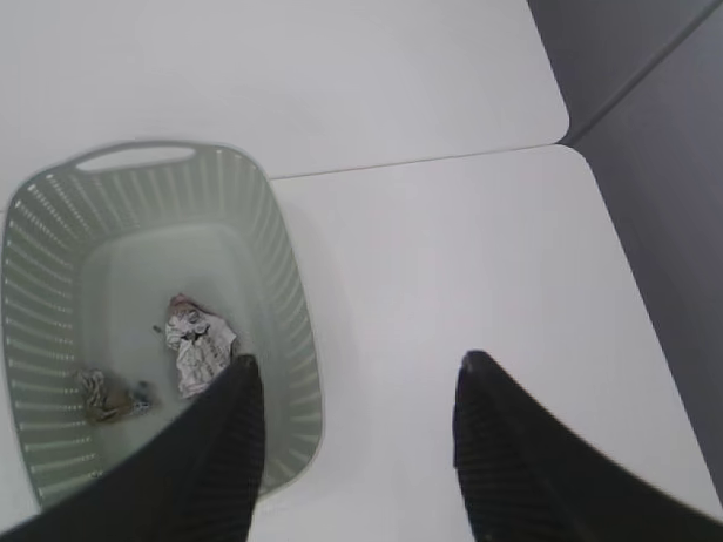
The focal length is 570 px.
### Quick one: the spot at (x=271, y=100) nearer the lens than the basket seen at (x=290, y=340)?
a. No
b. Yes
a

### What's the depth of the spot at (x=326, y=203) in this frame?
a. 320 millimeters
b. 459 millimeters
b

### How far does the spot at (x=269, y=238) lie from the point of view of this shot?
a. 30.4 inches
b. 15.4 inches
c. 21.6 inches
b

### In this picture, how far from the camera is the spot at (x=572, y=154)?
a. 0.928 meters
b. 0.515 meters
b

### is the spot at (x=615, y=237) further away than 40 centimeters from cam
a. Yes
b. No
a

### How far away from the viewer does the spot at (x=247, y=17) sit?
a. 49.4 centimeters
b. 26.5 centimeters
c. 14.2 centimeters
a

